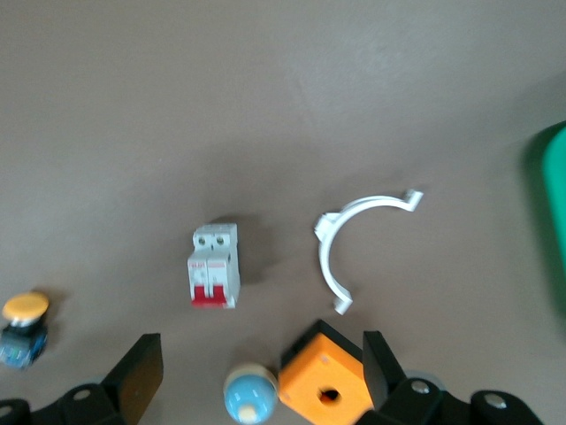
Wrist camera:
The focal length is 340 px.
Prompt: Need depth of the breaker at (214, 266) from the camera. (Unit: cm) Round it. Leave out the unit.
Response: 31

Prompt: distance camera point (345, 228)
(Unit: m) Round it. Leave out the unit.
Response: 0.36

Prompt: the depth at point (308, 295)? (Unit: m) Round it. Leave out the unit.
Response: 0.38

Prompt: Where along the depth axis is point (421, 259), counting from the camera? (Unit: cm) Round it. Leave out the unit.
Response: 37

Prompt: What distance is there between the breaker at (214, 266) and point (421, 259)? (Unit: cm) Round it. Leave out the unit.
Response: 22

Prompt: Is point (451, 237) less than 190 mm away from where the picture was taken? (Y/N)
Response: N

